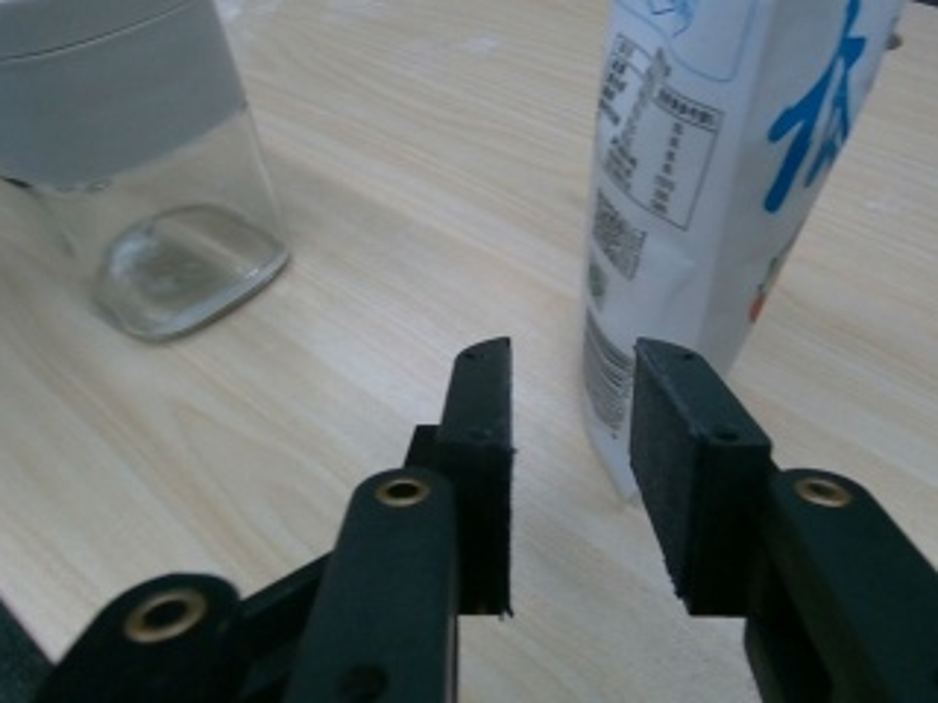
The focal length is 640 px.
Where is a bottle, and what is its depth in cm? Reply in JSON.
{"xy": [86, 89], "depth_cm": 16.3}
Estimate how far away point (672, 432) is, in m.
0.085
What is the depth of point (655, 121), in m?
0.128
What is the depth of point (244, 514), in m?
0.185
